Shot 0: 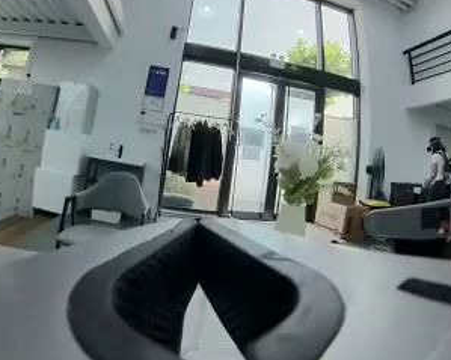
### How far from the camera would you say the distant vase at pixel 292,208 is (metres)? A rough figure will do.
0.5 metres

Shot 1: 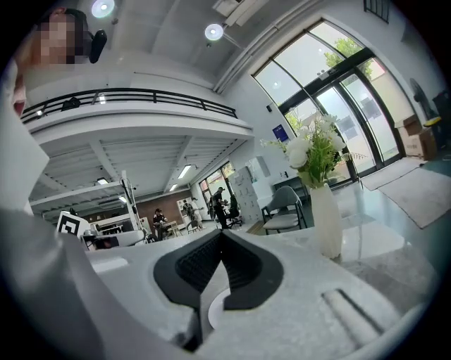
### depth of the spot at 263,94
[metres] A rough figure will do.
2.6 metres

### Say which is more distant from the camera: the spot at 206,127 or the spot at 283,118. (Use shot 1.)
the spot at 283,118

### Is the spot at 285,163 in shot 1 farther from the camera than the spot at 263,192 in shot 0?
no

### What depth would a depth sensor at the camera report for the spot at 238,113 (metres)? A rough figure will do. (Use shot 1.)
3.4 metres

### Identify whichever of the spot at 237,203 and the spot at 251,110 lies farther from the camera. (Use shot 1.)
the spot at 237,203

